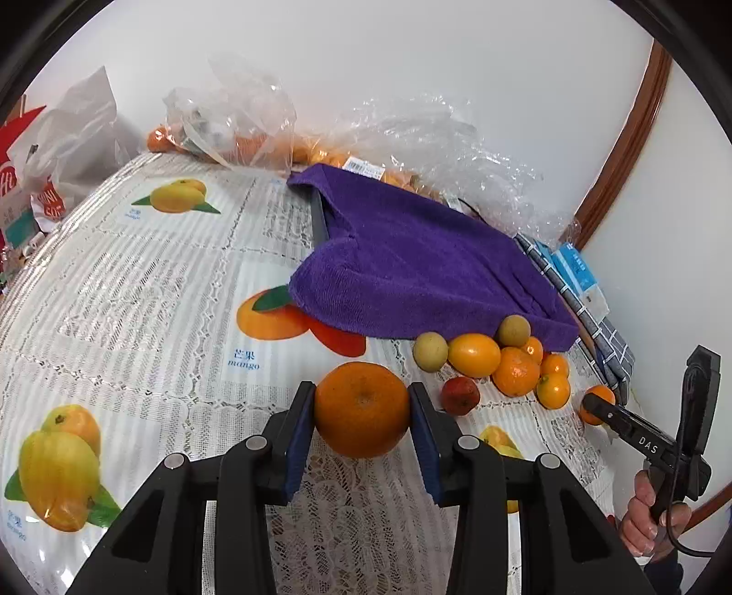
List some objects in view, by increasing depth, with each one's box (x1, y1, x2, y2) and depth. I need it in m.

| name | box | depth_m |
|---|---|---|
| round brown fruit | [441, 377, 480, 416] | 0.158 |
| round brown fruit | [413, 332, 448, 372] | 0.173 |
| oval yellow-orange fruit | [448, 333, 501, 378] | 0.181 |
| round brown fruit | [496, 314, 531, 348] | 0.199 |
| clear plastic bag | [151, 54, 296, 176] | 0.210 |
| purple towel | [288, 165, 578, 352] | 0.251 |
| clear plastic bag | [295, 96, 578, 249] | 0.418 |
| blue and white package | [537, 242, 609, 323] | 0.439 |

